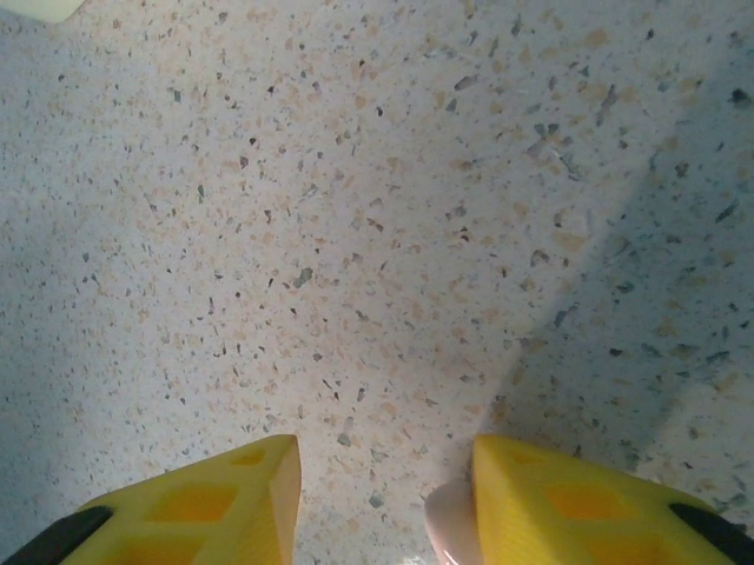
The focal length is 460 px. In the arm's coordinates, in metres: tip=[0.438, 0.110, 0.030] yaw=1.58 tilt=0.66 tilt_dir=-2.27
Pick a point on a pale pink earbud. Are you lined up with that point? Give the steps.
Pale pink earbud: pixel (451, 532)
Where the gripper would land if it went straight down: (424, 429)
Gap right in the image ≈ 0.009 m
Gap up in the image ≈ -0.021 m
Image right, in the arm's axes = (cos(yaw), sin(yaw)) = (cos(1.58), sin(1.58)) = (-0.009, 1.000)
Image up, in the arm's axes = (-sin(yaw), cos(yaw)) = (-1.000, -0.009)
Move = gap right × image right + gap up × image up = 0.009 × (-0.009, 1.000) + (-0.021) × (-1.000, -0.009) = (0.021, 0.009) m
New position = tip + move = (0.438, 0.110) + (0.021, 0.009) = (0.459, 0.119) m
Length of the move = √(0.021² + 0.009²) = 0.023 m
Lined up (within 0.02 m)? 0.023 ≥ 0.02, so no
